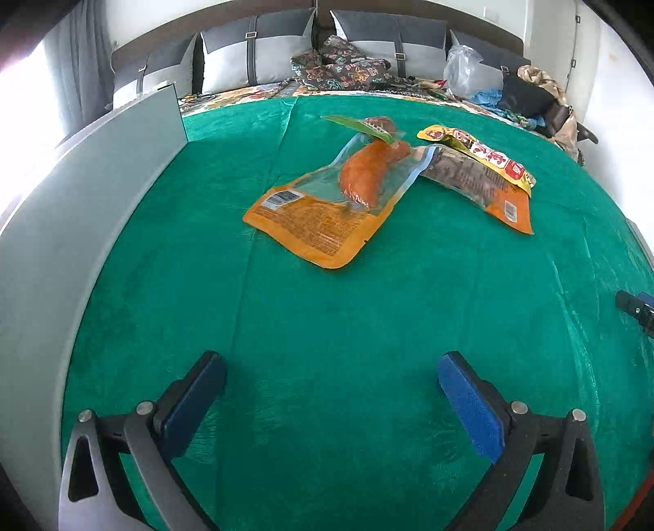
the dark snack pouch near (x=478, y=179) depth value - 0.189 meters
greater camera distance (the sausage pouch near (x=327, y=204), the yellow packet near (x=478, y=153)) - The yellow packet
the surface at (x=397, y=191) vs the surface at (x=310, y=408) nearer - The surface at (x=310, y=408)
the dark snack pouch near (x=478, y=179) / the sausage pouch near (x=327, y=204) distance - 0.145 meters
